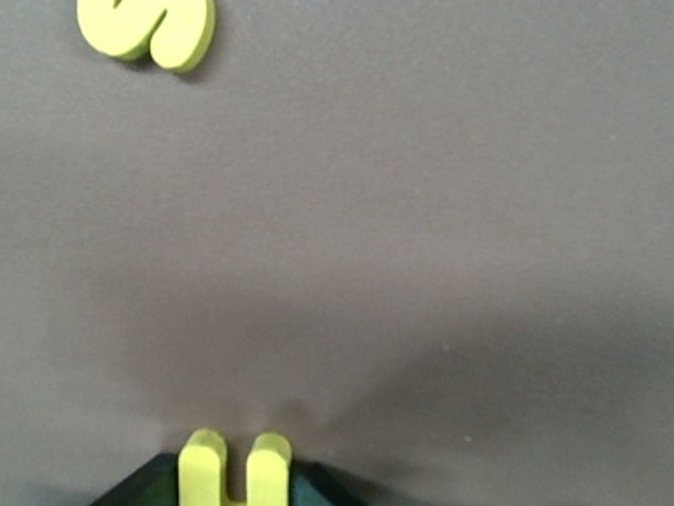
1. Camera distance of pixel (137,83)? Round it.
13cm.
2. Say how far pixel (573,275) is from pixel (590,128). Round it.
3cm.
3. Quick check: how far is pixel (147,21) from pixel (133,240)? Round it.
4cm.
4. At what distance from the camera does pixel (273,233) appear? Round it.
14cm.
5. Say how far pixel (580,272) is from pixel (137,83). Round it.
10cm.
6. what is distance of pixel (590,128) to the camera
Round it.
13cm.
